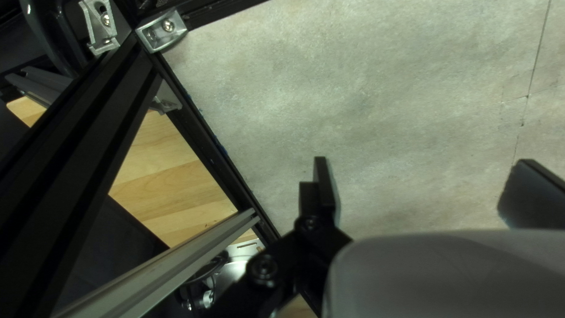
Point (159, 176) to point (157, 221), how far in inches? Reply in plain English.
Answer: The distance of point (159, 176) from point (157, 221) is about 3.5 in.
Point (410, 188) to point (305, 154), how far in inches? Reply in plain English.
Answer: The distance of point (410, 188) from point (305, 154) is about 6.0 in.
Point (254, 27) to point (234, 176), how far in inches? Reply in plain English.
Answer: The distance of point (254, 27) from point (234, 176) is about 6.3 in.
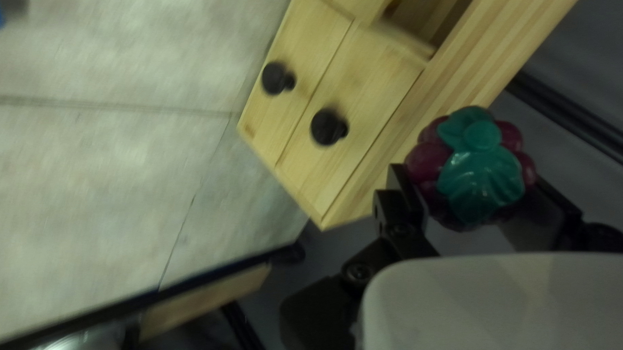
Point (326, 151) to point (433, 19), how far in inches? Reply in plain English.
Answer: The distance of point (326, 151) from point (433, 19) is about 6.5 in.
Point (231, 124) to point (207, 296), how far in inches? Reply in plain English.
Answer: The distance of point (231, 124) from point (207, 296) is about 16.3 in.
Point (552, 94) to point (161, 171), how far in inches? Reply in plain English.
Answer: The distance of point (552, 94) from point (161, 171) is about 22.4 in.
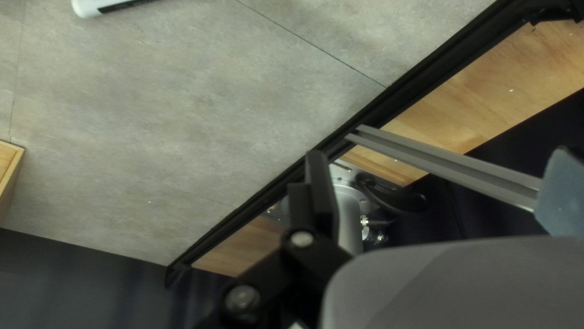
Point (407, 69) to point (496, 192), how far in inches? Reply in plain English.
Answer: The distance of point (407, 69) from point (496, 192) is about 5.4 in.
Point (199, 174) to point (421, 211), how far in inches? Reply in plain English.
Answer: The distance of point (199, 174) from point (421, 211) is about 12.0 in.
Point (556, 165) to point (110, 326), how far in inches? Reply in plain English.
Answer: The distance of point (556, 165) from point (110, 326) is about 31.5 in.
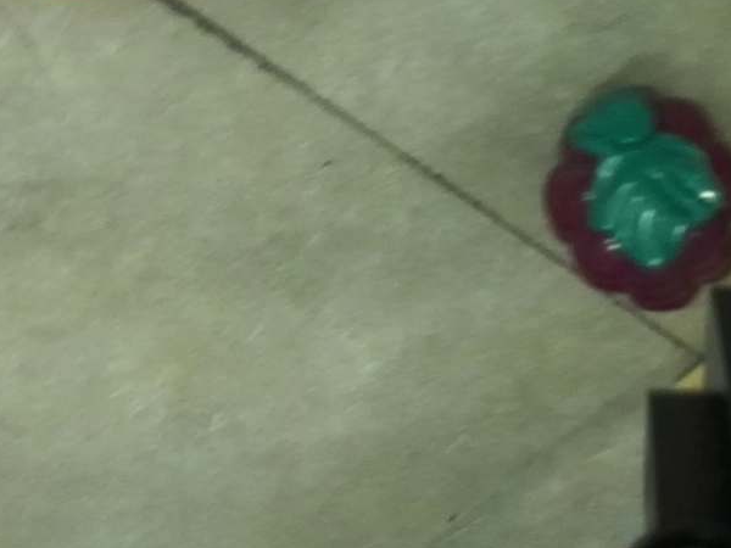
Point (284, 263) to point (38, 115), how far in inches? Reply in plain English.
Answer: The distance of point (284, 263) from point (38, 115) is about 2.8 in.
Point (188, 33) to point (634, 460), how far in inches? Reply in plain English.
Answer: The distance of point (188, 33) from point (634, 460) is about 9.2 in.
Point (180, 281) to point (401, 458), how far in inches? Reply in plain English.
Answer: The distance of point (180, 281) from point (401, 458) is about 4.2 in.
